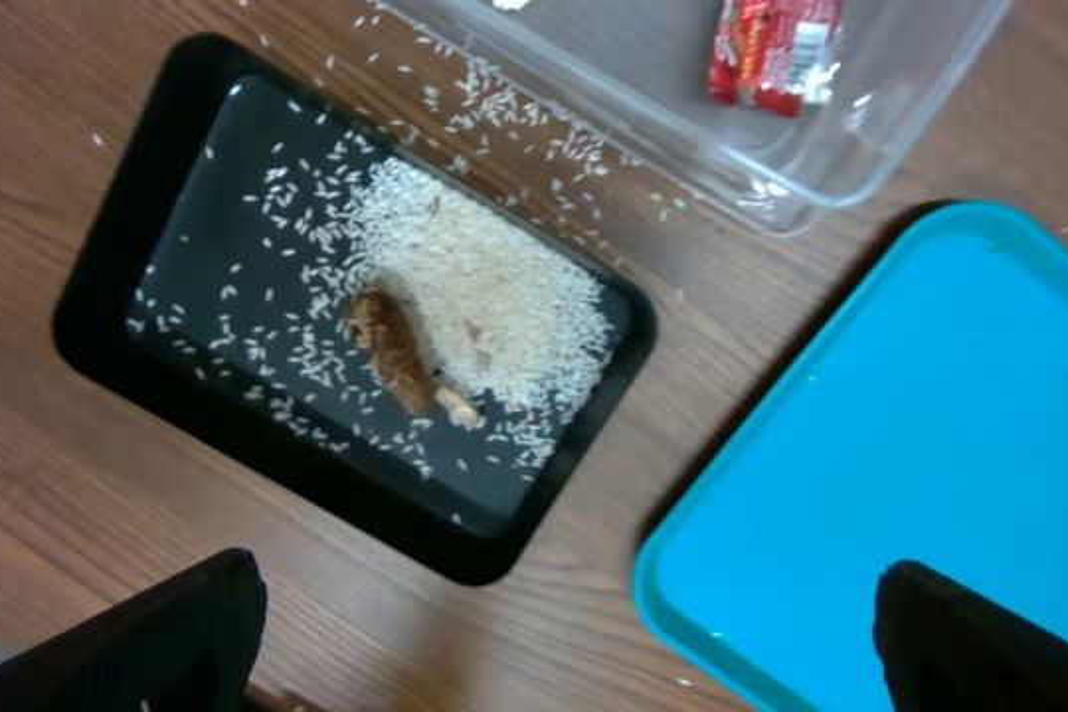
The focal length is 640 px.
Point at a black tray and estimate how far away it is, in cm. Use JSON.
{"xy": [178, 228], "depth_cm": 34.7}
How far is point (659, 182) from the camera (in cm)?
34.1
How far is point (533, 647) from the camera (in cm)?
39.3
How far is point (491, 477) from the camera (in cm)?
37.3
